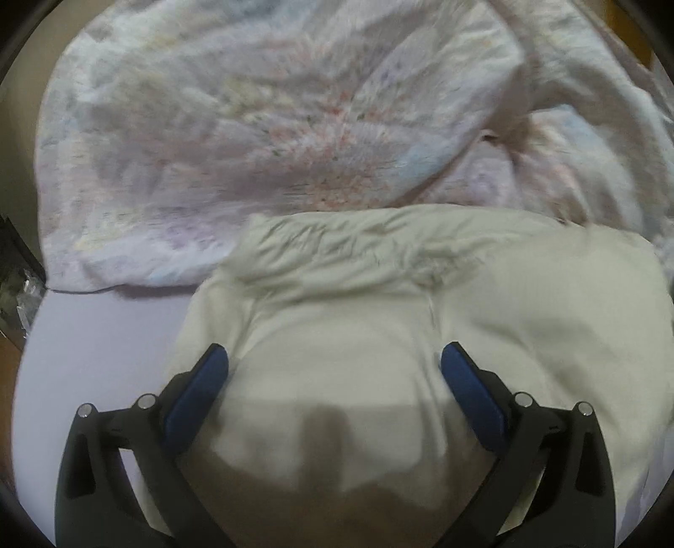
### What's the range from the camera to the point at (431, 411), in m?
That's 0.095 m.

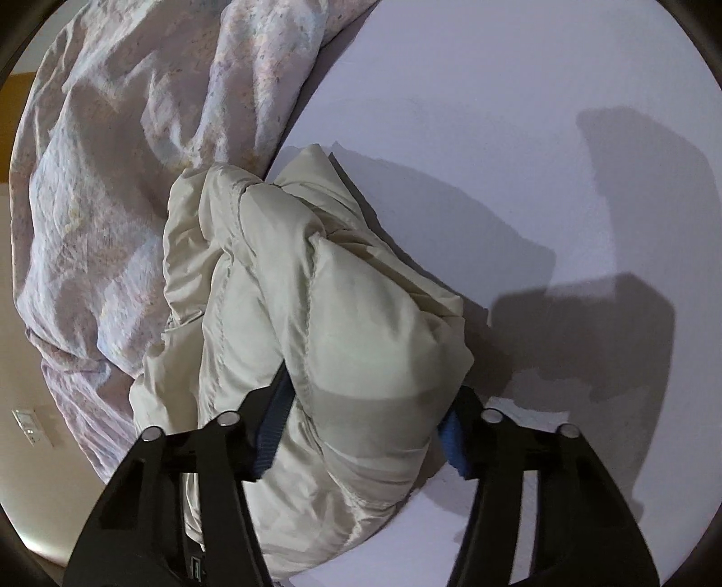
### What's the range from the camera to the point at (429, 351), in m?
That's 0.076 m.

